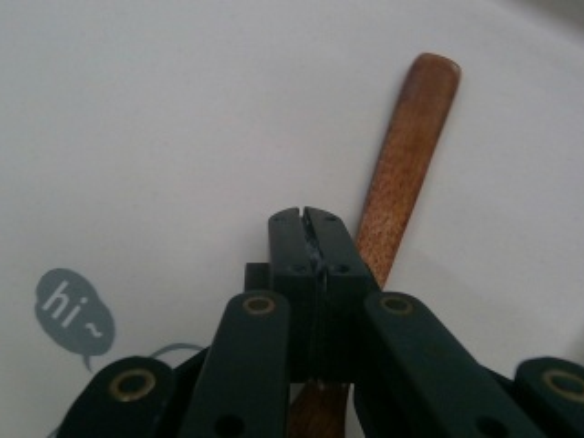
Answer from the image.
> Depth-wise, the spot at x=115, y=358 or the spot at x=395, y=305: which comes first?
spot at x=395, y=305
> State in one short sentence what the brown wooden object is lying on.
The brown wooden object is lying on a white surface.
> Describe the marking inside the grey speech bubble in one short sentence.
It has the word "hi" followed by a wavy dash in white.
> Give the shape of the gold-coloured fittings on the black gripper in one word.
Round
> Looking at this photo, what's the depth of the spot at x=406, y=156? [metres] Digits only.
0.123
